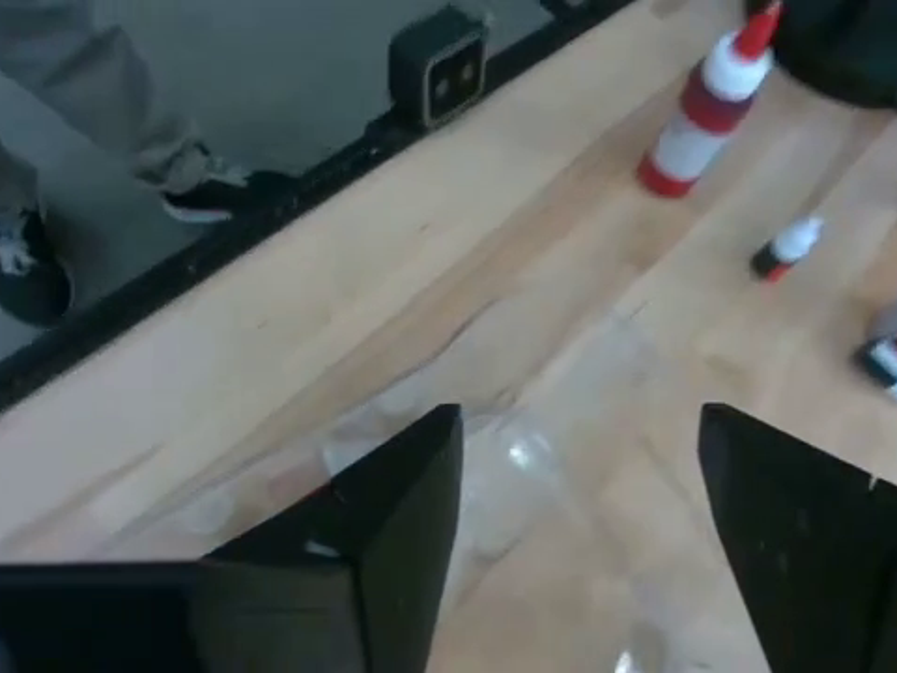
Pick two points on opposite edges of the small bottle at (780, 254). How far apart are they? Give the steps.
Physical size ~ 4.6 cm
Endpoints: (758, 274), (821, 219)
Apparent size = sqrt((821 - 758)**2 + (274 - 219)**2) = 84 px
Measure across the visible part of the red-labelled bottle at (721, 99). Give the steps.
Physical size ~ 3.3 cm
Endpoints: (687, 80), (745, 114)
Apparent size = sqrt((745 - 687)**2 + (114 - 80)**2) = 67 px
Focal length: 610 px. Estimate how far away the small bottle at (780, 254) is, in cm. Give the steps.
Distance from the camera = focal length * physical size / apparent size = 610 * 4.6 / 84 = 33.4 cm
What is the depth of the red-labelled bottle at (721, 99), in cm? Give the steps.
Distance from the camera = focal length * physical size / apparent size = 610 * 3.3 / 67 = 30.0 cm
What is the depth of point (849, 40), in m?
0.420
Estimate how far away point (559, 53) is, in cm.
38.8
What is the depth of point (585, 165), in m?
0.357
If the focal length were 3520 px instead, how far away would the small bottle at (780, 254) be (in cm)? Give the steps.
Distance from the camera = focal length * physical size / apparent size = 3520 * 4.6 / 84 = 192.8 cm
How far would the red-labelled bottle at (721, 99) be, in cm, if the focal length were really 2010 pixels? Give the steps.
Distance from the camera = focal length * physical size / apparent size = 2010 * 3.3 / 67 = 99.0 cm
